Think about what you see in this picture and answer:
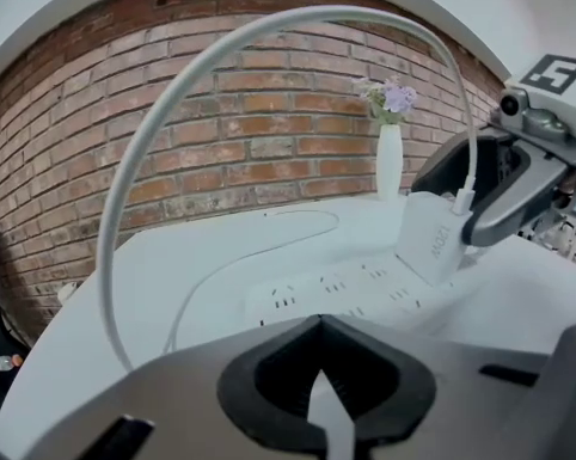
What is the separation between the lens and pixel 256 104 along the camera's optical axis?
0.404m

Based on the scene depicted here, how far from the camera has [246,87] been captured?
384 millimetres

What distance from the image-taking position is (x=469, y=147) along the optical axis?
105 mm

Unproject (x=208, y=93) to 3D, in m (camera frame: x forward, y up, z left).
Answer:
(0.373, 0.328, 0.207)

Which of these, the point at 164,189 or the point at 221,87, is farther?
the point at 164,189

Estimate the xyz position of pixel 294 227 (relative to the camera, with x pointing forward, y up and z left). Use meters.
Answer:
(0.361, 0.005, -0.013)

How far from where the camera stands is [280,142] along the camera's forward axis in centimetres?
45.0

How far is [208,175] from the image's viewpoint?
0.445 meters

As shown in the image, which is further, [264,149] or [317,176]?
[317,176]

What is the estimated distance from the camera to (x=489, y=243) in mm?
72

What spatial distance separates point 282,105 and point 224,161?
0.208 m

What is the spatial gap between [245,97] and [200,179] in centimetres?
23.5

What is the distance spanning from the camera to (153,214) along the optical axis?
0.448 m

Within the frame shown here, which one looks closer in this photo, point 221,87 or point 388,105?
point 388,105

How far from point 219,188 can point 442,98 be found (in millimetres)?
905

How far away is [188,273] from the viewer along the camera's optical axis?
253 mm

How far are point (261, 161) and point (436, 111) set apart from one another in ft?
2.344
